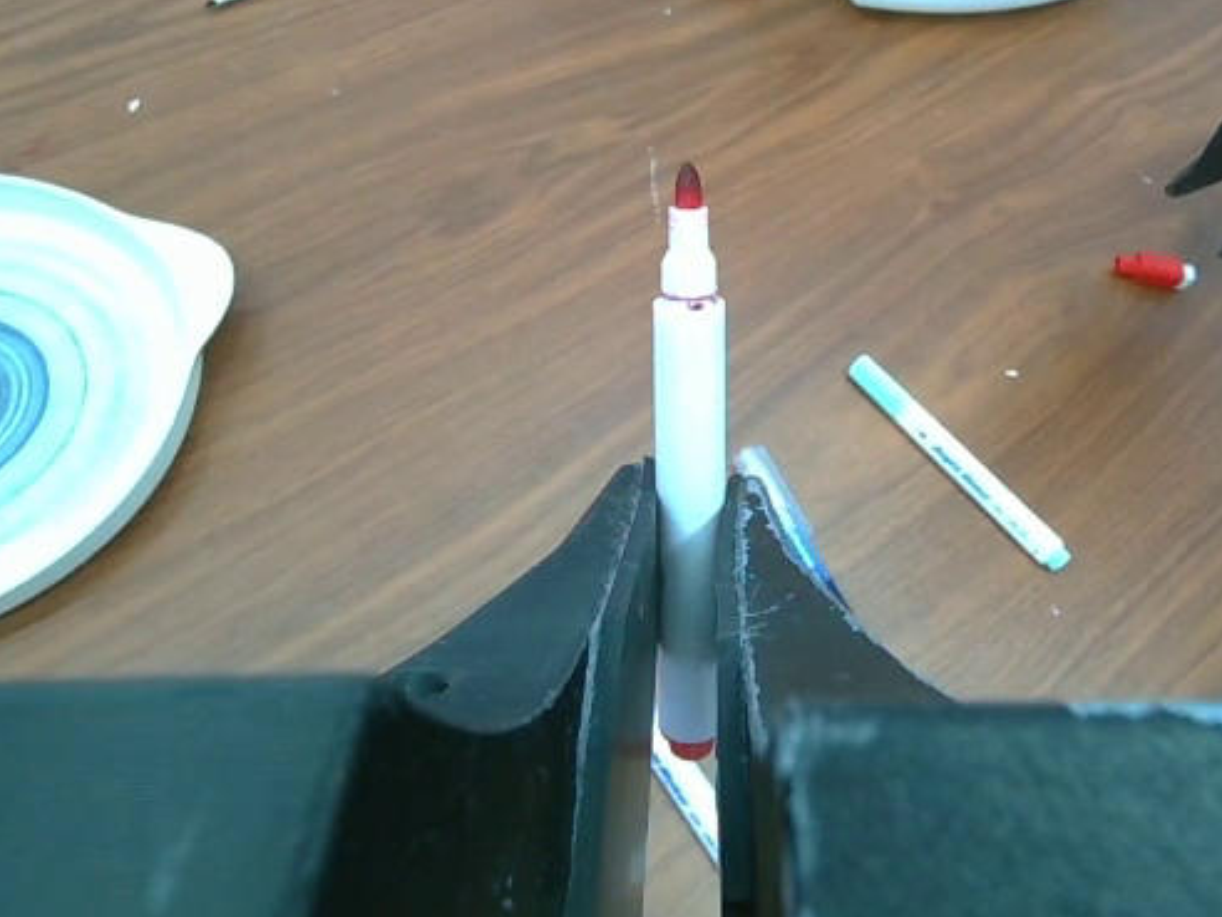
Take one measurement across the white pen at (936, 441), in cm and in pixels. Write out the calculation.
Physical size: about 12.3 cm
Opposite edges: (855, 362), (1065, 566)
Size in the image = sqrt((1065 - 855)^2 + (566 - 362)^2) = 293 px
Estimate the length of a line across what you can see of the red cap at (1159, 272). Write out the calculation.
Physical size: about 3.8 cm
Opposite edges: (1116, 272), (1193, 272)
Size in the image = 1193 - 1116 = 77 px
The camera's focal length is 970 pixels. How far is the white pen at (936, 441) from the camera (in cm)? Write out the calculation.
Distance = focal length * physical size / size in the image = 970 * 12.3 / 293 = 40.7 cm
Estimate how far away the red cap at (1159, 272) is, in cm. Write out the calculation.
Distance = focal length * physical size / size in the image = 970 * 3.8 / 77 = 47.9 cm
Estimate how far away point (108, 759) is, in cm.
3.2
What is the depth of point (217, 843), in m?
0.031
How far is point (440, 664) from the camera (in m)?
0.078
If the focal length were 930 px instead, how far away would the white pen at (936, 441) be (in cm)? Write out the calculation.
Distance = focal length * physical size / size in the image = 930 * 12.3 / 293 = 39.0 cm
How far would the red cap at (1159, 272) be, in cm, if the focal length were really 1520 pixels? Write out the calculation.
Distance = focal length * physical size / size in the image = 1520 * 3.8 / 77 = 75.0 cm
